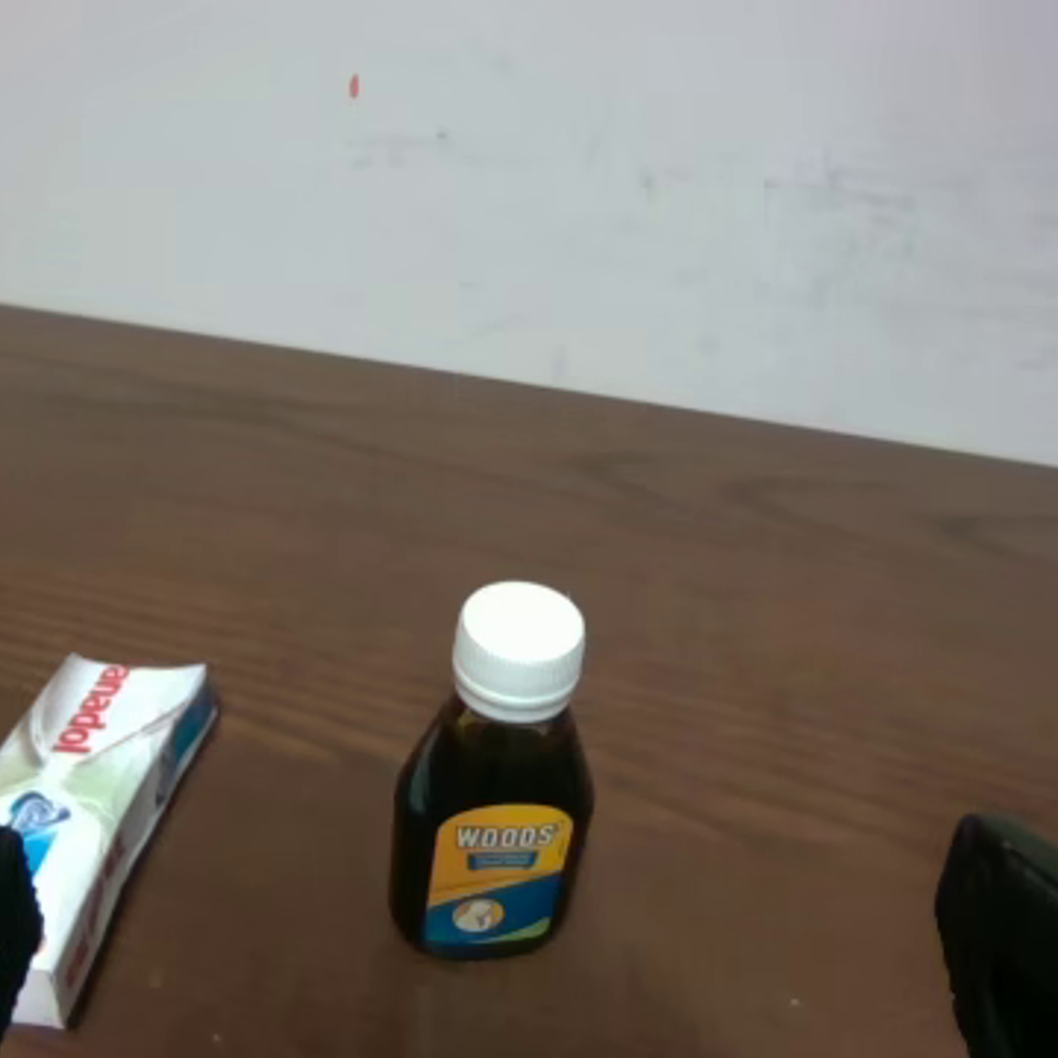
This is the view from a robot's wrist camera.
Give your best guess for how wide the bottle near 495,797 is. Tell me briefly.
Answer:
Side to side, the width of the bottle near 495,797 is about 45 mm.
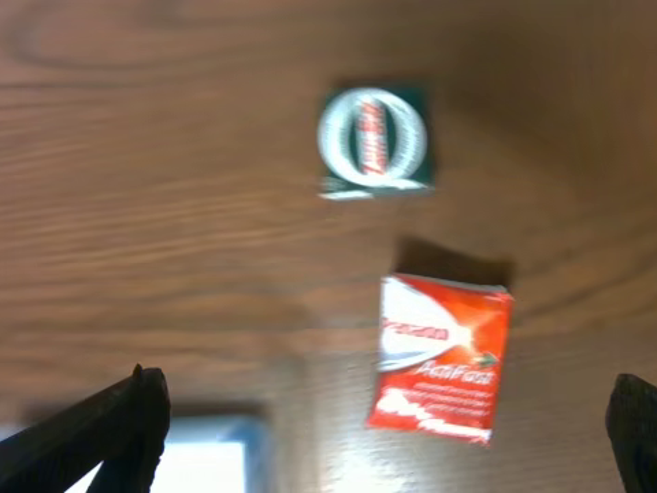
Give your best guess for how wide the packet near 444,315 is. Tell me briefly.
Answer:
Side to side, the width of the packet near 444,315 is about 64 mm.
